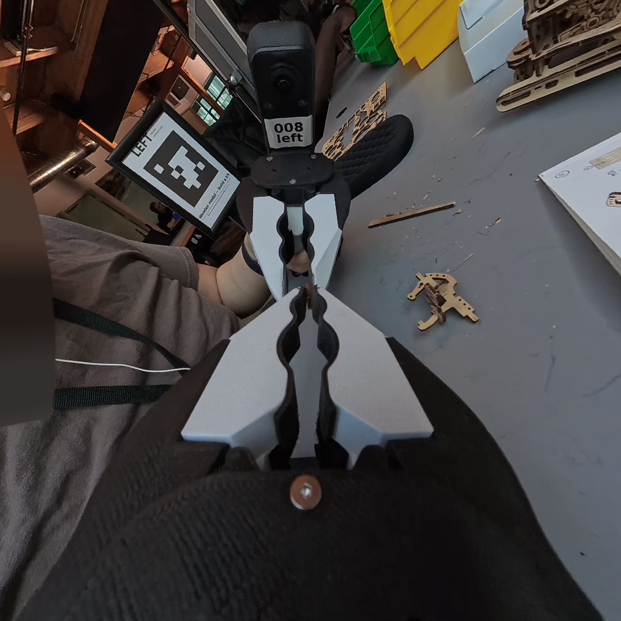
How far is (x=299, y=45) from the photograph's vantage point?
164 mm

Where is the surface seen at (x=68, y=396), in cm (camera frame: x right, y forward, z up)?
(-19.6, 21.2, -7.0)

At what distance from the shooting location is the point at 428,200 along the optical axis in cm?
25.1

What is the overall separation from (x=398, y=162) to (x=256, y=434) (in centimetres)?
36.0

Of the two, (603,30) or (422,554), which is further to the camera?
(603,30)

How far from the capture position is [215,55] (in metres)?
0.695

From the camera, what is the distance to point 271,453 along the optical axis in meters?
0.203

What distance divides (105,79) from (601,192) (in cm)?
629.8

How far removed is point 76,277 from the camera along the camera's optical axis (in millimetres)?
280

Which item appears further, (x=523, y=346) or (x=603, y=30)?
(x=603, y=30)

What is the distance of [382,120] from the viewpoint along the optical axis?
0.421 metres

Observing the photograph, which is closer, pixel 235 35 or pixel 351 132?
pixel 351 132

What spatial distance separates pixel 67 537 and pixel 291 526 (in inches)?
9.61

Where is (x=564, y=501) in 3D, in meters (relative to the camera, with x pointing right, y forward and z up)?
(0.099, 0.101, -0.074)

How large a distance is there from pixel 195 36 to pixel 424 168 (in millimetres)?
813

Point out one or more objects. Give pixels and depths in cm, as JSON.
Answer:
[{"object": "large built wooden model", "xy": [564, 50], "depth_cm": 18.3}, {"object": "cut wooden sheet", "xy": [356, 127], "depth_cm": 49.8}, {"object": "wooden strip", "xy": [411, 213], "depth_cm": 25.2}, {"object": "white box", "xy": [487, 43], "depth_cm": 26.8}]

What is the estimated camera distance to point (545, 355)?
128mm

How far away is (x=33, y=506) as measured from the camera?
175mm
